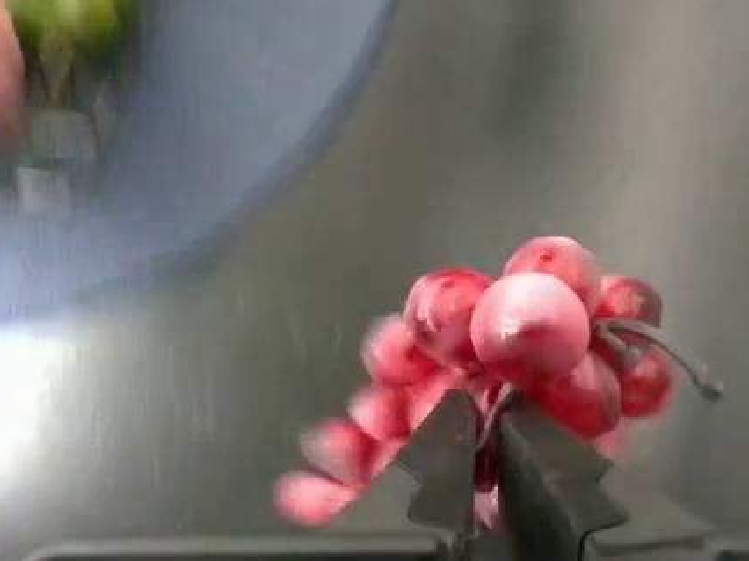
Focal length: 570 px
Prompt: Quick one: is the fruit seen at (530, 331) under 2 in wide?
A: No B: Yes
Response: B

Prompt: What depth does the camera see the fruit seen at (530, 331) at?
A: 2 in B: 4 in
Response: B

